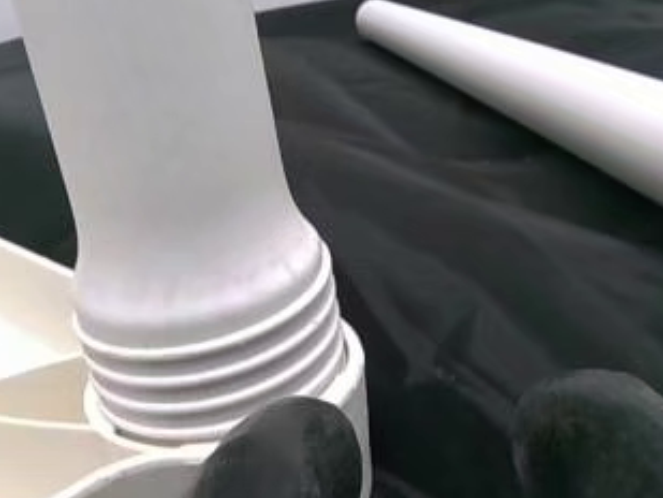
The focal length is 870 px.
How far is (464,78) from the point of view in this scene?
39.2 cm

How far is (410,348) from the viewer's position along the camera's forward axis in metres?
0.203

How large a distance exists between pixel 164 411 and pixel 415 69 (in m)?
0.345

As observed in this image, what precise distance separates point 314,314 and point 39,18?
59 mm

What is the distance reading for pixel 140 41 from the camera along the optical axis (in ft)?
0.402

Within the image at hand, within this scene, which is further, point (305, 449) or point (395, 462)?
point (395, 462)

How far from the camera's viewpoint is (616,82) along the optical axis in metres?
0.298

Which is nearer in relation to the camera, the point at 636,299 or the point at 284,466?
the point at 284,466

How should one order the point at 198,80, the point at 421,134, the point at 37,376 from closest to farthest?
1. the point at 198,80
2. the point at 37,376
3. the point at 421,134

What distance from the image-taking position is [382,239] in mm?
256

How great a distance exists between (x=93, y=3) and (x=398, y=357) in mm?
109

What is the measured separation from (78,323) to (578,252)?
0.143 meters

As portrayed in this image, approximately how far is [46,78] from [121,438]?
0.061 meters

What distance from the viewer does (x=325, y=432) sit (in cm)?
9.1

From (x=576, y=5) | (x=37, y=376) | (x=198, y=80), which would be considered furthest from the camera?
(x=576, y=5)

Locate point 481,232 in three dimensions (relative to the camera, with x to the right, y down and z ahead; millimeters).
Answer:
(43, -4, 249)

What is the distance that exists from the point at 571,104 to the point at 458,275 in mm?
109

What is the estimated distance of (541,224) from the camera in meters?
0.253

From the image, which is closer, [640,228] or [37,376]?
[37,376]

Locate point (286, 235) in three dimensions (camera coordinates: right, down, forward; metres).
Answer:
(-0.007, -0.002, 0.144)

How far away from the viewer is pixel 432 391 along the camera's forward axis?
0.187 meters

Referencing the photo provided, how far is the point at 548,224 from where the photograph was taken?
253 millimetres

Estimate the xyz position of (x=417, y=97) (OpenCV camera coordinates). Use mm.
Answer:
(39, -68, 404)
